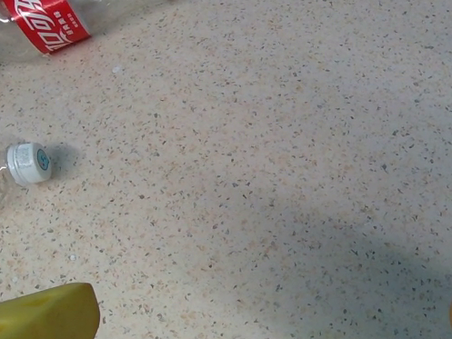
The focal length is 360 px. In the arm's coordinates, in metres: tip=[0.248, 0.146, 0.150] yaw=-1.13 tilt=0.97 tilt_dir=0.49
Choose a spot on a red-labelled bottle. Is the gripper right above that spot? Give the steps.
Red-labelled bottle: at (44, 6)
Spot straight below the gripper: (289, 338)
Offset right in the image ≈ -0.202 m
Offset up in the image ≈ 0.254 m
Image right, in the arm's axes = (cos(yaw), sin(yaw)) = (cos(-1.13), sin(-1.13)) = (0.427, -0.904)
Image up, in the arm's axes = (-sin(yaw), cos(yaw)) = (0.904, 0.427)
Move = offset right × image right + offset up × image up = -0.202 × (0.427, -0.904) + 0.254 × (0.904, 0.427) = (0.143, 0.291) m
Goal = tip + move = (0.248, 0.146) + (0.143, 0.291) = (0.391, 0.437) m
Distance to move = √(0.143² + 0.291²) = 0.324 m
Lined up (within 0.02 m)? 0.324 ≥ 0.02, so no
